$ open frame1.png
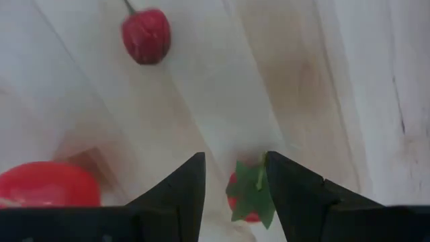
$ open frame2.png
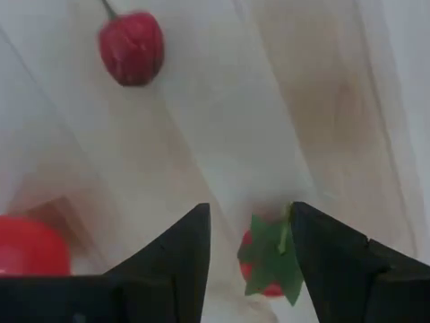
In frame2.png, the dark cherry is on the left.
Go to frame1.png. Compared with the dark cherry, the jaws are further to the right in the image.
